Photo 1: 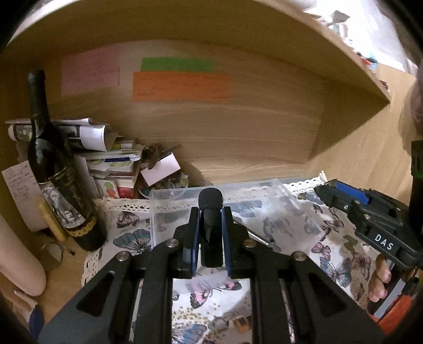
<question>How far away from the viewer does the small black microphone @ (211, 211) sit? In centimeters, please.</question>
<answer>11.4cm or so.</answer>
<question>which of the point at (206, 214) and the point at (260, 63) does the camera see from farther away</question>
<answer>Looks like the point at (260, 63).</answer>
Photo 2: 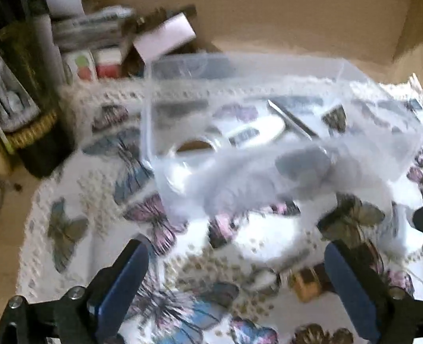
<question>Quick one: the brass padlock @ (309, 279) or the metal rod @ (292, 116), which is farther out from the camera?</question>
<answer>The metal rod sits farther back.</answer>
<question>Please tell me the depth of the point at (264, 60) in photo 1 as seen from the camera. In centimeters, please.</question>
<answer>It's about 28.7cm away.</answer>
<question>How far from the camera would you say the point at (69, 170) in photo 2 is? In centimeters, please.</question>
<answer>Roughly 21.8cm from the viewpoint.</answer>
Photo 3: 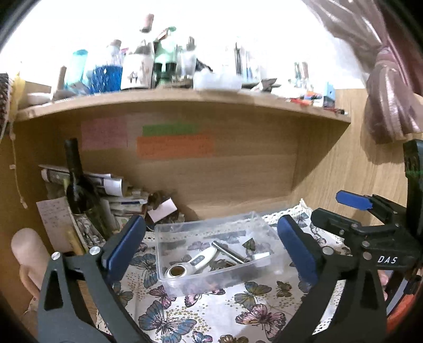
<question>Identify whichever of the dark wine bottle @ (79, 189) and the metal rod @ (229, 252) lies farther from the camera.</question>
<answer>the metal rod</answer>
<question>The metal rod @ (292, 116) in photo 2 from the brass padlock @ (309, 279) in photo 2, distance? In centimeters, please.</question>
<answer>About 18.6cm apart.</answer>
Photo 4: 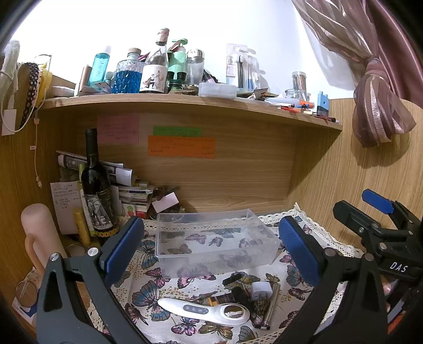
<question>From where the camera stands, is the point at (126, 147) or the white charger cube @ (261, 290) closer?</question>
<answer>the white charger cube @ (261, 290)</answer>
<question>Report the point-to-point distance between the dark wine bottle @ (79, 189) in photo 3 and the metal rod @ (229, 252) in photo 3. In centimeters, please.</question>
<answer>Best guess: 34.4cm.</answer>
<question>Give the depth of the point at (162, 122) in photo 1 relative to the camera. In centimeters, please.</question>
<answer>Approximately 32.0cm.</answer>
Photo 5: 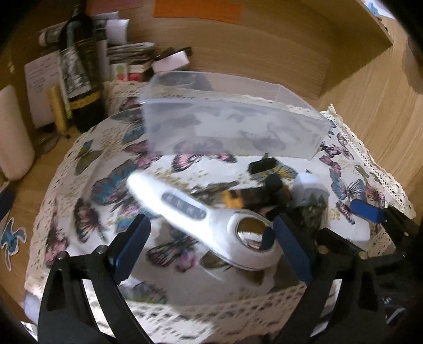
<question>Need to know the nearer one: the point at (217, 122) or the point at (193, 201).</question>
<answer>Going with the point at (193, 201).</answer>
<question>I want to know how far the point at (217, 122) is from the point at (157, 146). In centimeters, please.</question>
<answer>Looks like 7.4cm.</answer>
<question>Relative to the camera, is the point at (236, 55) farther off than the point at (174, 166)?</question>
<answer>yes</answer>
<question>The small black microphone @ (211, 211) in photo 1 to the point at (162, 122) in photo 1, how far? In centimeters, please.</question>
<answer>26.5cm</answer>
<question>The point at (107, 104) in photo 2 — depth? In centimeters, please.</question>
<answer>The depth is 26.2cm.</answer>
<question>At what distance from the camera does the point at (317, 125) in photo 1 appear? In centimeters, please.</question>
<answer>42.0cm, roughly.</answer>
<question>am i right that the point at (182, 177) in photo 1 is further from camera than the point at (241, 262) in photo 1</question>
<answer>yes</answer>
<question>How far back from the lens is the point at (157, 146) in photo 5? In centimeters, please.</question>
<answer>Roughly 18.0cm.</answer>
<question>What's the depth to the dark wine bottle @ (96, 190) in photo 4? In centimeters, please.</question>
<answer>27.5cm, roughly.</answer>
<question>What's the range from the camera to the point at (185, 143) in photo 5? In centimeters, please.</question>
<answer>That's 18.5cm.</answer>
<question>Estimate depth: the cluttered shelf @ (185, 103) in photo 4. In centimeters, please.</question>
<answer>25.3cm from the camera.</answer>
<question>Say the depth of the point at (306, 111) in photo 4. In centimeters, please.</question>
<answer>Its depth is about 32.1cm.</answer>
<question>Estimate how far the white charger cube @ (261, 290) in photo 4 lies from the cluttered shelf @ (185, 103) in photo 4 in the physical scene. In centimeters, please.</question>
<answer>Estimated: 34.9cm.</answer>
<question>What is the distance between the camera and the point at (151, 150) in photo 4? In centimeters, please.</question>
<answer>The depth is 46.6cm.</answer>
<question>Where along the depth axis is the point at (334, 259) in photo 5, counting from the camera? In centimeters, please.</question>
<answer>The camera is 5.1cm from the point at (334, 259) in photo 5.</answer>
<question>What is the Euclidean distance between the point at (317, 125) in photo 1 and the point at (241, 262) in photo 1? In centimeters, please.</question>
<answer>51.1cm or so.</answer>
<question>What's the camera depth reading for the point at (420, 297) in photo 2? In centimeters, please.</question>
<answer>Approximately 12.9cm.</answer>
